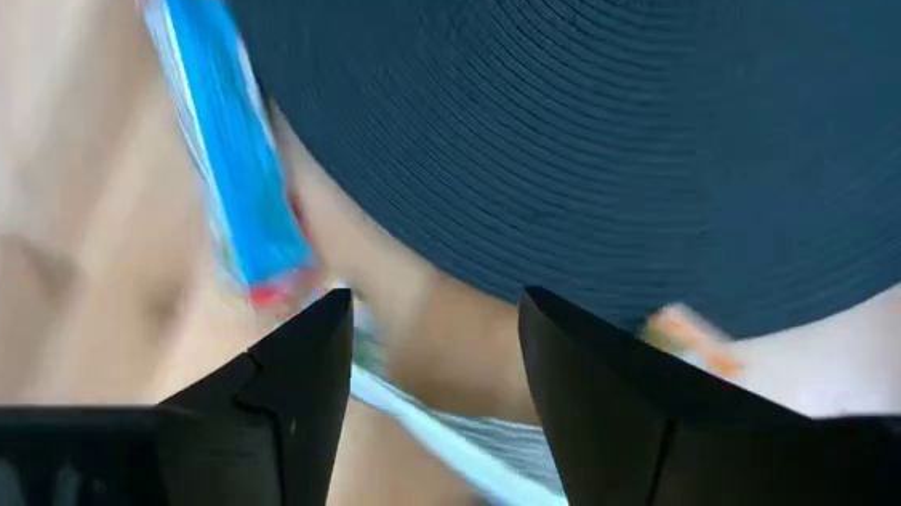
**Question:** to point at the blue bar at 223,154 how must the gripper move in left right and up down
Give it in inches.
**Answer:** In its own frame, the gripper should go toward the blue bar at 223,154 by 2.9 in left and 0.5 in up.

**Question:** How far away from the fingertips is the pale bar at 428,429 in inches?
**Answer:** Distance from the claw tips to the pale bar at 428,429 is estimated at 4.5 in.

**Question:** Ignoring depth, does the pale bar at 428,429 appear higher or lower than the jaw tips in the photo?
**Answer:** In the photo, the pale bar at 428,429 appears lower than the jaw tips.

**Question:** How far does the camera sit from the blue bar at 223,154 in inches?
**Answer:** The depth of the blue bar at 223,154 is 7.6 in.

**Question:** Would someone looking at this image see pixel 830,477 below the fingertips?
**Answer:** Yes.

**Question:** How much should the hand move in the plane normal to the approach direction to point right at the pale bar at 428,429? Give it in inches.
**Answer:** In the gripper's own frame, pointing the fingers straight at the pale bar at 428,429 calls for a shift of 0.1 in right and 3.6 in down.

